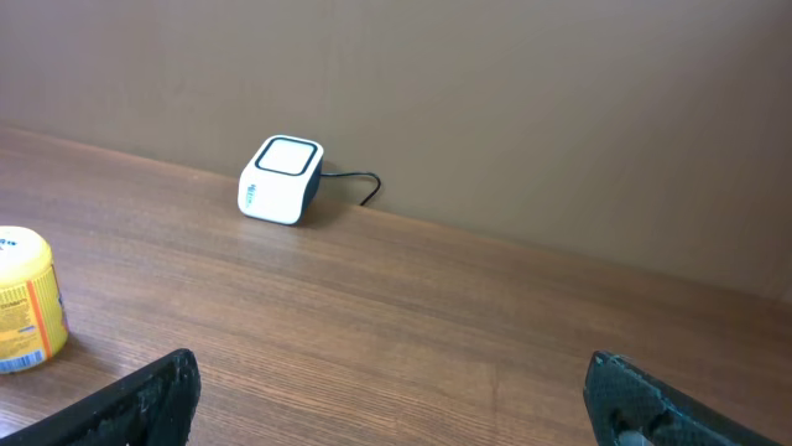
- How far do I shift left or right to line up with the barcode? A rough figure will do.
- 10 inches left.
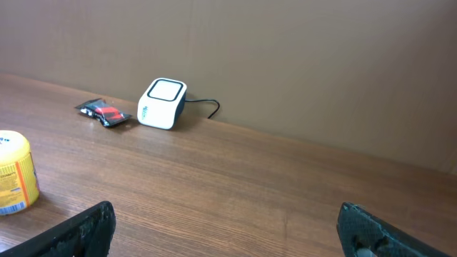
- How far do I shift left or right to line up with the barcode? A rough figure will do.
- 10 inches left.
